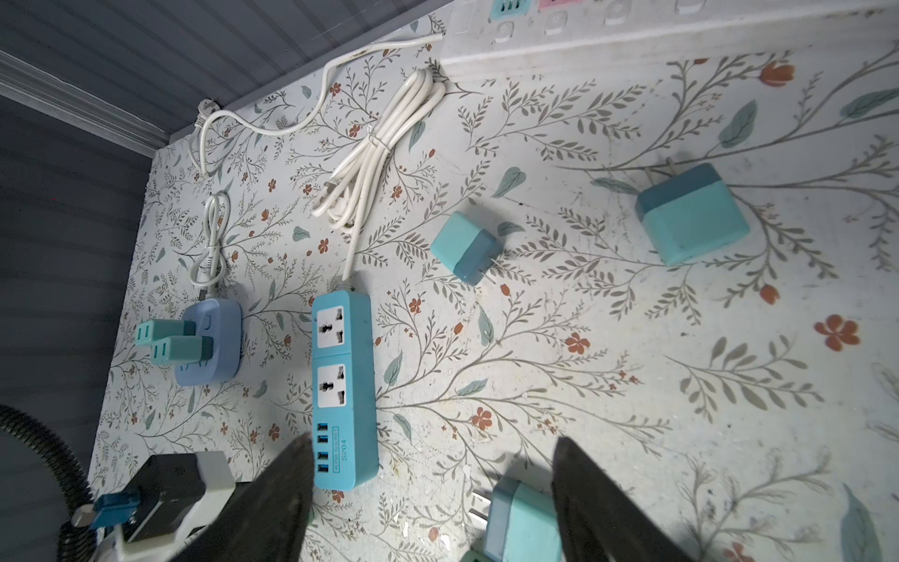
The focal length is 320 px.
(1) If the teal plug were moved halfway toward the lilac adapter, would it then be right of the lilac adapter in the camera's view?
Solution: yes
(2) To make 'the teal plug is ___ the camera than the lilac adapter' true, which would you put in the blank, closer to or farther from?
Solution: closer to
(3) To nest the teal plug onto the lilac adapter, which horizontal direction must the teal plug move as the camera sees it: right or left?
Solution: left
